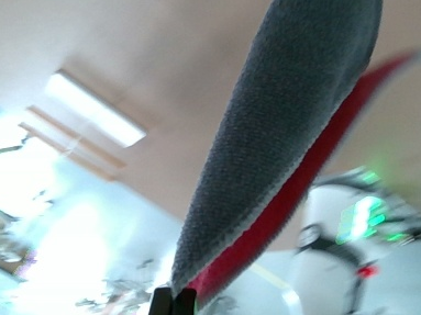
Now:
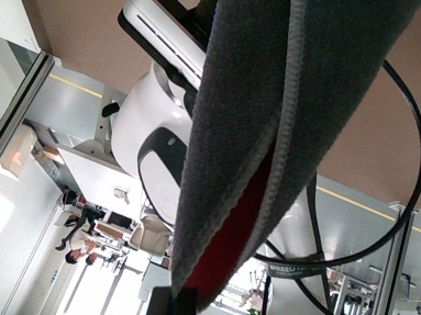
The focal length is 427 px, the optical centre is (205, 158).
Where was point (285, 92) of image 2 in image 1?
moved
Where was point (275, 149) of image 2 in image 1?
moved
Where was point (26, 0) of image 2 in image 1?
out of view
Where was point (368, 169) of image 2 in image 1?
hidden
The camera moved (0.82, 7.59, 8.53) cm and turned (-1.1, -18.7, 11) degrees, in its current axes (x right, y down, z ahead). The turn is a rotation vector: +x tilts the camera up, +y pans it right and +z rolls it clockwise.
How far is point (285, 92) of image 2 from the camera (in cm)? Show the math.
Same point in image 1: it moved, so can't triangulate
Depth ≈ 14.5 cm
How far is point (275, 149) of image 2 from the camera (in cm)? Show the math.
Same point in image 1: it moved, so can't triangulate
Depth ≈ 14.8 cm
